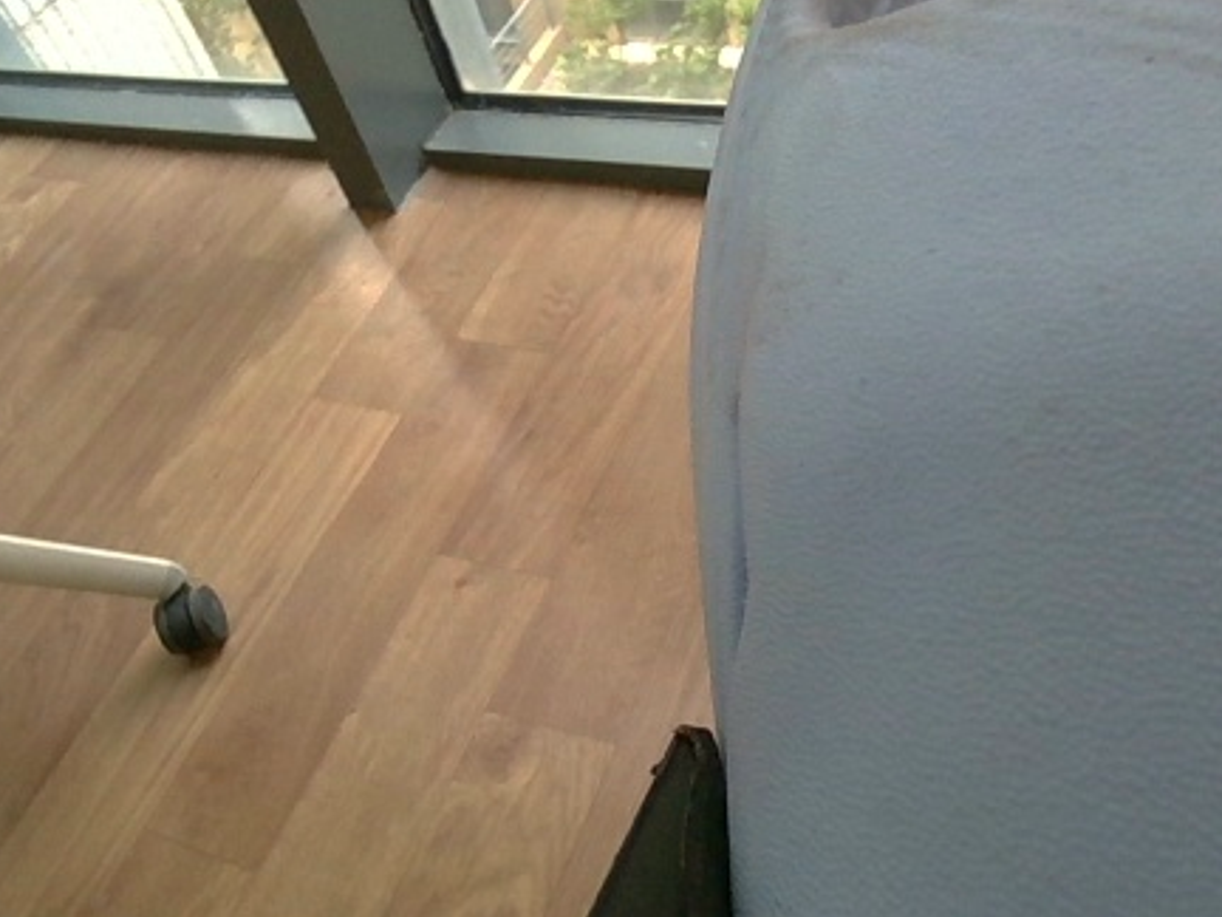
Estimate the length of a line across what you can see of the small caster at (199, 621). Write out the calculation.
Real size ≈ 5.6 cm
Edges: (154, 621), (227, 621)
Size in pixels = 227 − 154 = 73 px
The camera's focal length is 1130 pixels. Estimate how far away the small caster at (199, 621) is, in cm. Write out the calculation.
Depth = focal length × real size ÷ size in pixels = 1130 × 5.6 ÷ 73 = 86.7 cm
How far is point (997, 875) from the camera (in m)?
0.07
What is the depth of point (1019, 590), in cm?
6.8
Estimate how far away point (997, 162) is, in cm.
7.8
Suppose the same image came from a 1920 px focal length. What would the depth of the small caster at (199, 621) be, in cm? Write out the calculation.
Depth = focal length × real size ÷ size in pixels = 1920 × 5.6 ÷ 73 = 147.3 cm
